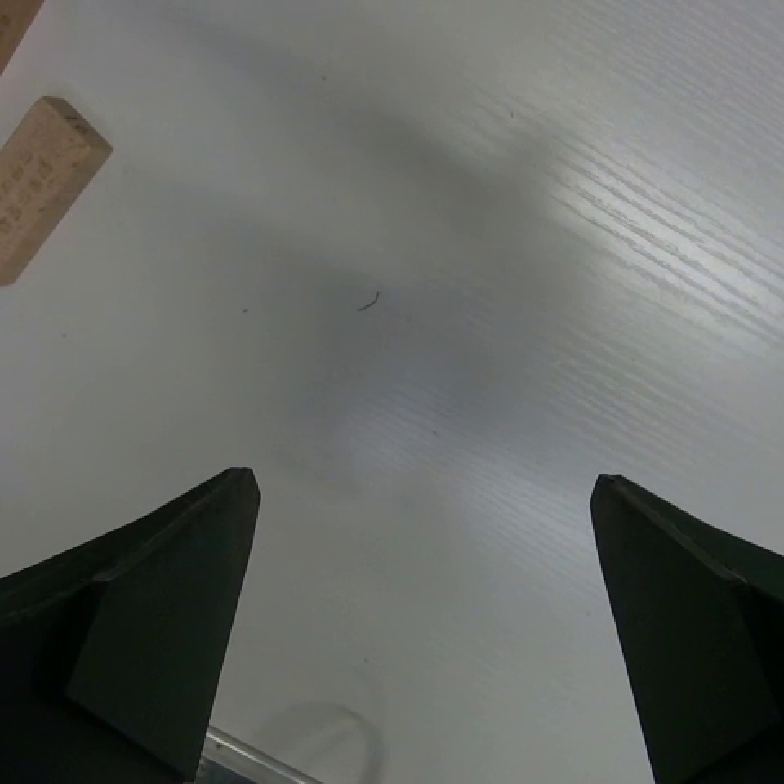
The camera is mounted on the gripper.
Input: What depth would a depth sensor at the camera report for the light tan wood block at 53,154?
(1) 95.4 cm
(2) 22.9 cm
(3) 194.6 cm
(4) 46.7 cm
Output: (2) 22.9 cm
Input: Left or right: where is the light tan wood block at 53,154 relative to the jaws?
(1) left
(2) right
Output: (1) left
